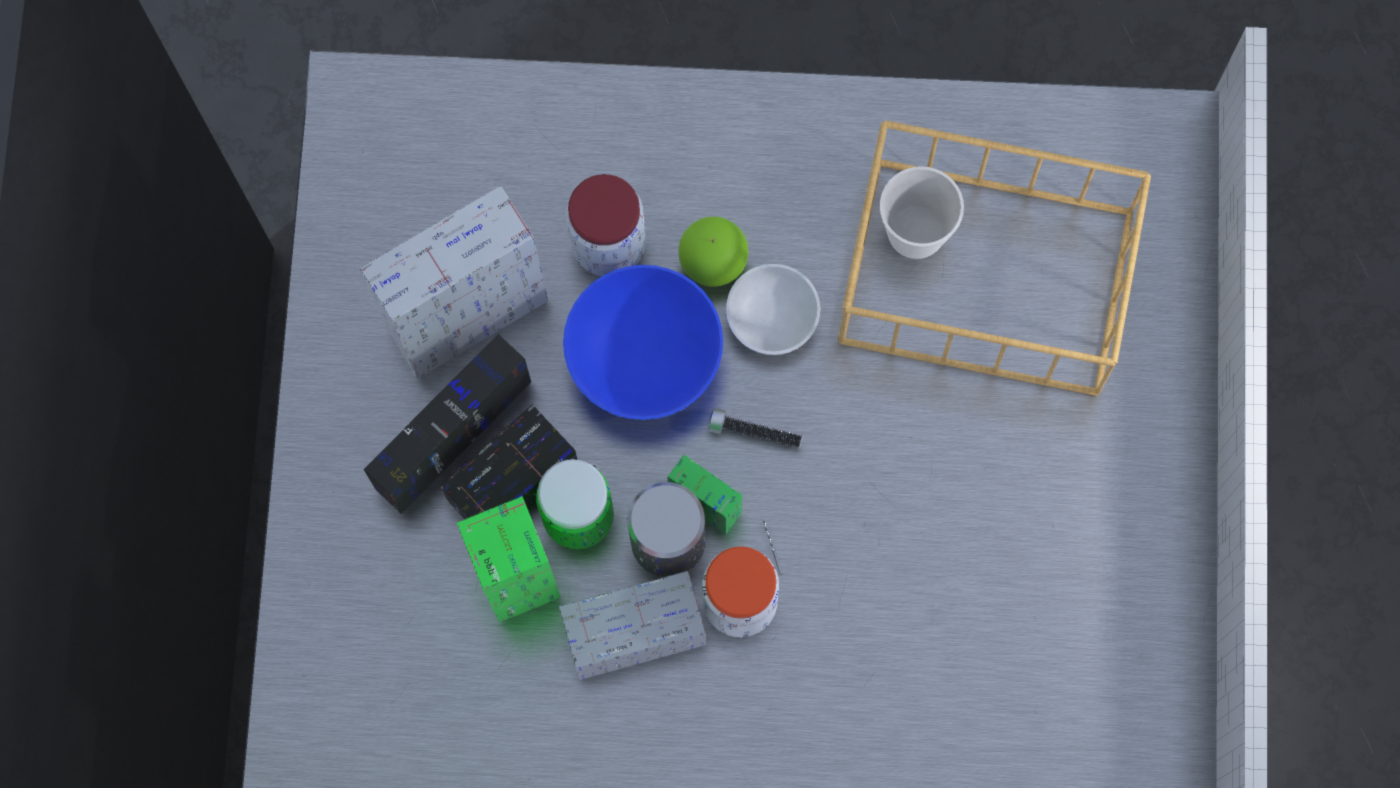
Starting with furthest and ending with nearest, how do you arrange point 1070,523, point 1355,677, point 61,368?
point 1355,677 → point 1070,523 → point 61,368

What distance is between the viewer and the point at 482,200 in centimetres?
253.2

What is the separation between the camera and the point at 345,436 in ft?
8.85

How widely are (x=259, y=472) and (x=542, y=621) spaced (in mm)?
913

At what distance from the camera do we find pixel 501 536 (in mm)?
2476

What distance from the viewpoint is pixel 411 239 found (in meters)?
2.52

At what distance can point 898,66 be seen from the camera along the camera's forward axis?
3583 mm

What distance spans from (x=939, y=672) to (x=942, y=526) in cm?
14.6

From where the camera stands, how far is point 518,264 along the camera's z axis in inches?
101.12

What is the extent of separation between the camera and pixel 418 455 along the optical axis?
2.60m

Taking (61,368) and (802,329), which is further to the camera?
(802,329)

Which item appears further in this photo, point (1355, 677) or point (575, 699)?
point (1355, 677)

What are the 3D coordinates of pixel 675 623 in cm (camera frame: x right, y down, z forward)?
(-2.3, 22.0, 257.1)

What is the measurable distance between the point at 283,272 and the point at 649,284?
3.160 feet

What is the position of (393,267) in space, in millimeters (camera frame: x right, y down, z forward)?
(-287, -118, 2516)

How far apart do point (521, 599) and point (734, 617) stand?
0.684ft

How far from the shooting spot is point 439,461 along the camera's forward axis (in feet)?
8.68
